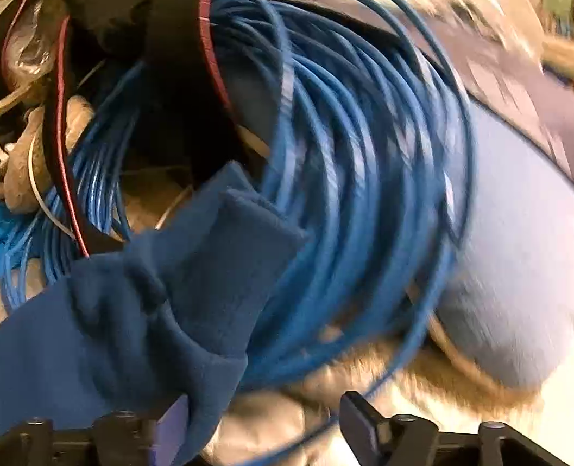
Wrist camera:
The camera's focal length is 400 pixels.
- the point at 135,375 z distance from camera: 15.0 centimeters
- the sleeve cuff at 215,269 z distance from camera: 14.5 centimeters
- the point at 149,268 z distance from camera: 16.1 centimeters
- the point at 21,136 z distance from camera: 29.2 centimeters
- the point at 93,111 z distance from camera: 28.0 centimeters
- the point at 279,300 z distance from camera: 17.0 centimeters
- point-to-point distance the sleeve cuff at 215,269–the point at 21,136: 26.8 centimeters
- camera distance difference the point at 255,107 vs the point at 537,261: 4.5 centimeters
